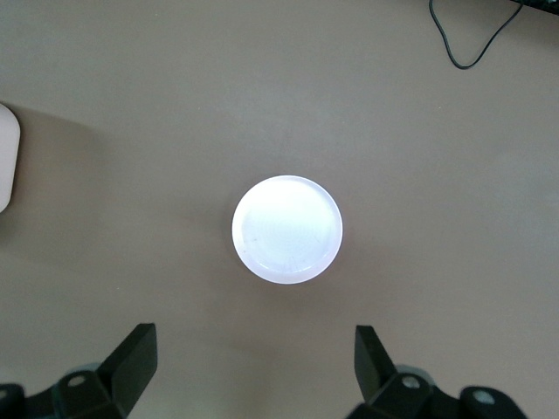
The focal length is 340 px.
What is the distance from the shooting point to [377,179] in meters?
0.572

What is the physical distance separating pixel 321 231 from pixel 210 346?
29.2 centimetres

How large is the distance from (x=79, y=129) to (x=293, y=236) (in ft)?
1.335

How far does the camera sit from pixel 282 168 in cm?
57.3

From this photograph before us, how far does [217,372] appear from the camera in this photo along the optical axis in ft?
2.031

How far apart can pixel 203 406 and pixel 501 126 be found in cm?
72.5

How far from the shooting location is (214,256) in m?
0.593

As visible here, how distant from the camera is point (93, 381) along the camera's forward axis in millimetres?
107

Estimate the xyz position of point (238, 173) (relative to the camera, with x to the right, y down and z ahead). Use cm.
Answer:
(-7.3, -6.4, 57.5)

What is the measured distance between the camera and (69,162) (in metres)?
0.578

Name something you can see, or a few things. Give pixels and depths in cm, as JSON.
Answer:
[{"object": "white plate", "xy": [287, 229], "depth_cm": 57.6}]

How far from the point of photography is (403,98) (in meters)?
0.556

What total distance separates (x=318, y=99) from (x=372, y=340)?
488 millimetres

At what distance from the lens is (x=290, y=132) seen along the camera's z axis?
566mm

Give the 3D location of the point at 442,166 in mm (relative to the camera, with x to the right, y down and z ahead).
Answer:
(271, -75, 568)

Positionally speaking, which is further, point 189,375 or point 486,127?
point 189,375

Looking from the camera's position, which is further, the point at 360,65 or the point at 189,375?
the point at 189,375
